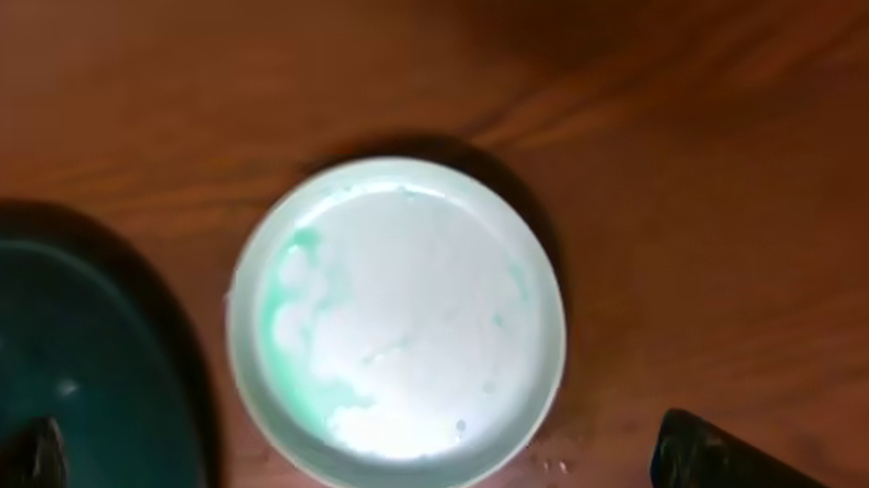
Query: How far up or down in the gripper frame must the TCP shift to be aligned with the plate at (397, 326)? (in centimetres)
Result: 11.3 cm down
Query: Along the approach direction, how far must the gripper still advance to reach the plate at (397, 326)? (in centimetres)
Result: 22.1 cm
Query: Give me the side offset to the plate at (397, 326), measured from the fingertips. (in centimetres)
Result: 2.7 cm right
